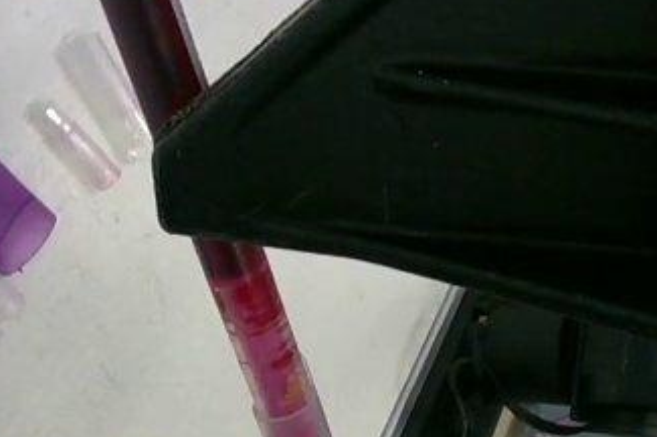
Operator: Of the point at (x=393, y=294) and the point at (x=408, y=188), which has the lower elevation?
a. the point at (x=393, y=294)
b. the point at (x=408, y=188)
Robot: a. the point at (x=393, y=294)
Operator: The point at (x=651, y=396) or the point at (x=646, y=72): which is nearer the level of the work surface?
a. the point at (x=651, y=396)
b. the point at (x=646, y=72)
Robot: a. the point at (x=651, y=396)
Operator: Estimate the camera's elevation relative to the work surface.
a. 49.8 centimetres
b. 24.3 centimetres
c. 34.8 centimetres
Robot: b. 24.3 centimetres
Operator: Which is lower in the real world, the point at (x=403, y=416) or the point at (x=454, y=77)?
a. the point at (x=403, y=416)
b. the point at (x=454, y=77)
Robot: a. the point at (x=403, y=416)
